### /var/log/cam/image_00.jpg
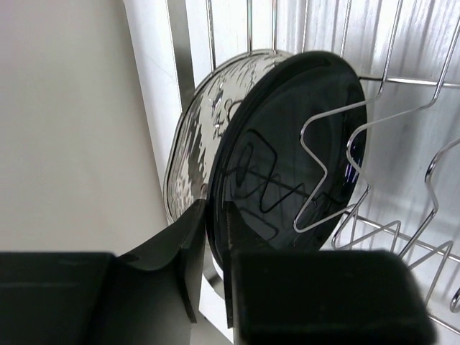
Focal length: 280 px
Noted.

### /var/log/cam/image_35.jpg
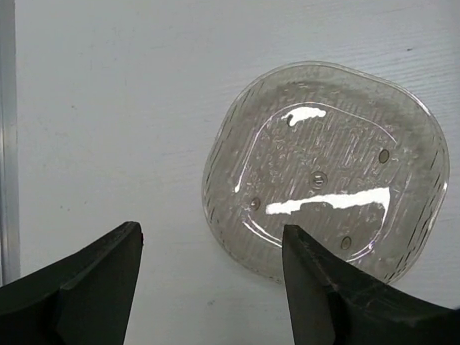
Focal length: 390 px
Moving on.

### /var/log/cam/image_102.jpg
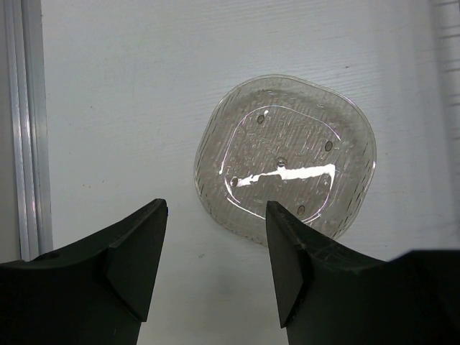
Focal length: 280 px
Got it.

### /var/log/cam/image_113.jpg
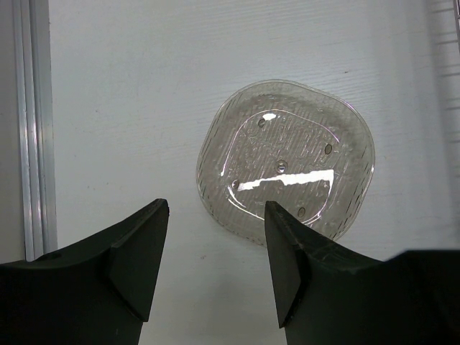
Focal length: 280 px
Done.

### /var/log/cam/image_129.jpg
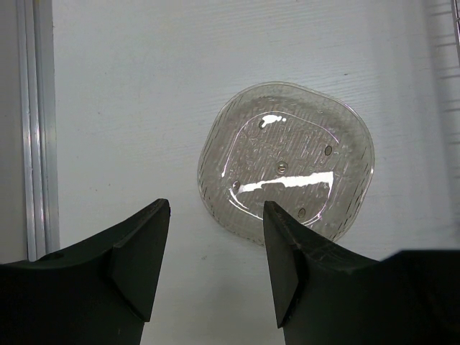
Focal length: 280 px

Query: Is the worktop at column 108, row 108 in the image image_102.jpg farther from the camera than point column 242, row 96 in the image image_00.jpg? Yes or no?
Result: Yes
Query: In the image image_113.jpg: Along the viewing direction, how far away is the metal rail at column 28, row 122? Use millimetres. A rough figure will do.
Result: 328 millimeters
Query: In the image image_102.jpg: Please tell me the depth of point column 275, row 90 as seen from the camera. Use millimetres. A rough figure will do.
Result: 256 millimeters
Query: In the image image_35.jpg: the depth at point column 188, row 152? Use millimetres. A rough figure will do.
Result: 287 millimeters
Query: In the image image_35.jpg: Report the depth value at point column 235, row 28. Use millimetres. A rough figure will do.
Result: 292 millimeters
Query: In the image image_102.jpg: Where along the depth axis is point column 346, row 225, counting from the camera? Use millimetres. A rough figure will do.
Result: 239 millimeters
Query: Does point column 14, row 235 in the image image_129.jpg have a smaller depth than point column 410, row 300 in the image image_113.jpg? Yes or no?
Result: No
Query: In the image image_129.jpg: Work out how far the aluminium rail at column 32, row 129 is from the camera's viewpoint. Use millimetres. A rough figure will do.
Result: 332 millimeters
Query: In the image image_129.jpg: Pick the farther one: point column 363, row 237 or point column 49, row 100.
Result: Point column 49, row 100
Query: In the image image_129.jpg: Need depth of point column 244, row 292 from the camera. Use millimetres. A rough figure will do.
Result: 263 millimeters
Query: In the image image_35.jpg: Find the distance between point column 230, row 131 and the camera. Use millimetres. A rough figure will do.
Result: 275 millimeters
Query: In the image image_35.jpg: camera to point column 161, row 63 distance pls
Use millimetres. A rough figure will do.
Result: 301 millimeters
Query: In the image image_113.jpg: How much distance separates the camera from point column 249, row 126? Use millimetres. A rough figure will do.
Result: 268 millimeters
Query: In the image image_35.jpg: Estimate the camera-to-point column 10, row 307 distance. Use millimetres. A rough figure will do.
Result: 69 millimeters
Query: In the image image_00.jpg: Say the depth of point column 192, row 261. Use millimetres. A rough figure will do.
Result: 93 millimeters
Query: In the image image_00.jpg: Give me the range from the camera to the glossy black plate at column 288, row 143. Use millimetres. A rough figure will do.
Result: 167 millimeters
